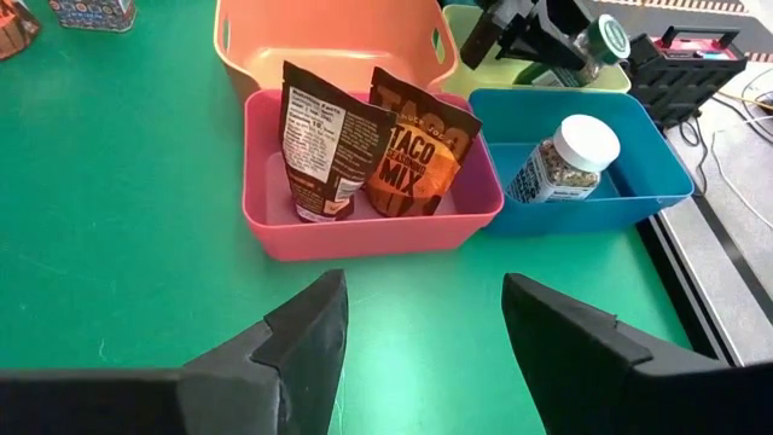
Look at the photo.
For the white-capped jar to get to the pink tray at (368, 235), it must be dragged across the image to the left.
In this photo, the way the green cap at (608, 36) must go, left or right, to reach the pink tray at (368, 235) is left.
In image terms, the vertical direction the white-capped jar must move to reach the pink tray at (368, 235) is down.
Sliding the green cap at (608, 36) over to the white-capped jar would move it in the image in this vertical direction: down.
